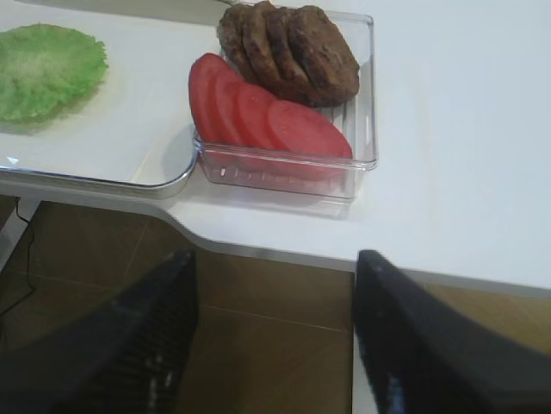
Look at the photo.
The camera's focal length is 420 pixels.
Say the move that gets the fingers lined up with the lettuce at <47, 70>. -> 20 cm left / 3 cm up
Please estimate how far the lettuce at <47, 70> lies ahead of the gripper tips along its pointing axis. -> 28 cm
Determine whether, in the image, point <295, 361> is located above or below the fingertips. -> below
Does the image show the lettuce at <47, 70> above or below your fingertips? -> above
